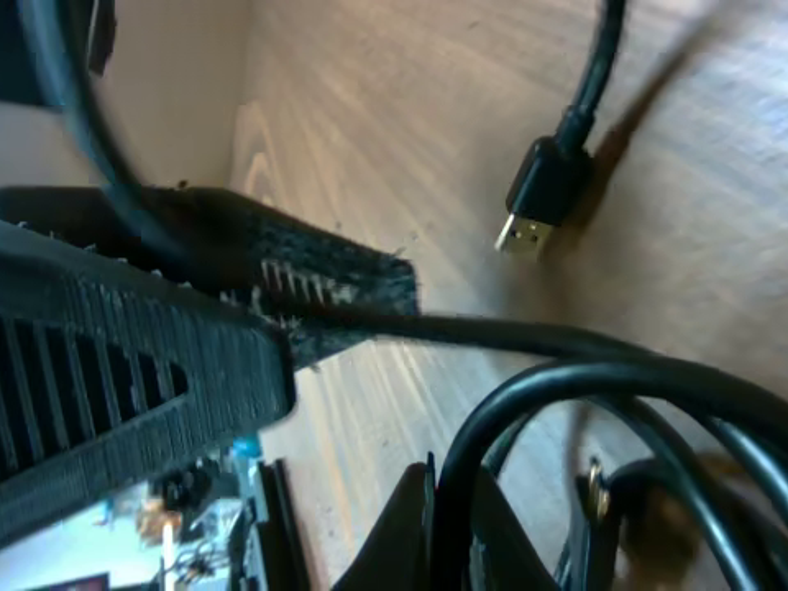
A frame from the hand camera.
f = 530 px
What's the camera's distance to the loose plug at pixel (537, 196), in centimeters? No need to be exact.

~13 centimeters

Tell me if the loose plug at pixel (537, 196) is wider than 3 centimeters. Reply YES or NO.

NO

